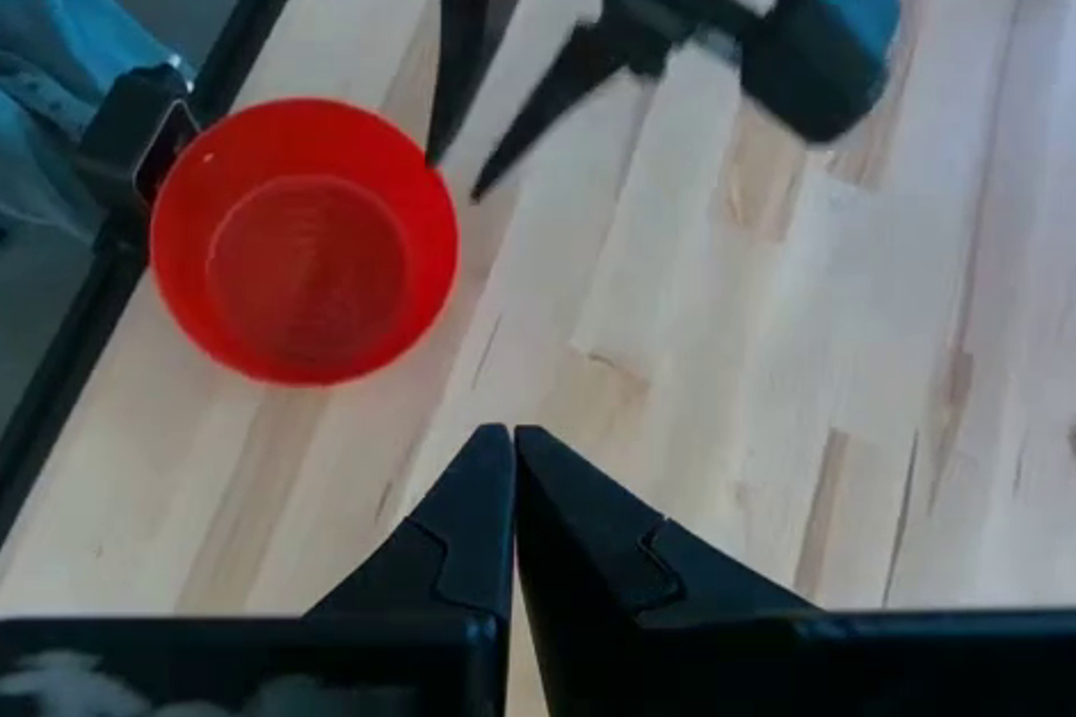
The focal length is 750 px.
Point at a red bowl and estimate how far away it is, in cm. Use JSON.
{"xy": [307, 215], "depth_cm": 33.6}
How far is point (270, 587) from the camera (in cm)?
30.0
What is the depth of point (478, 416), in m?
0.328
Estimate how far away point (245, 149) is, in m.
0.310
